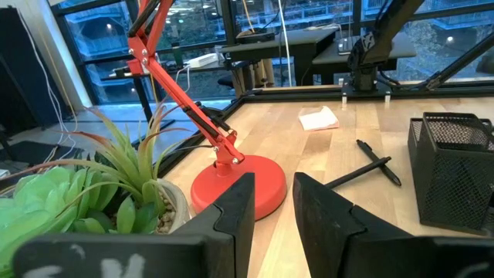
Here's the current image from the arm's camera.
- To move the black pen at 366,147 closer to the middle of the picture, which way would it have to go, left or right?
= left
- Tap the black pen at 366,147 on its left side, camera view. Does the black pen at 366,147 end up farther or closer, relative to the red desk lamp at 217,180?
= farther
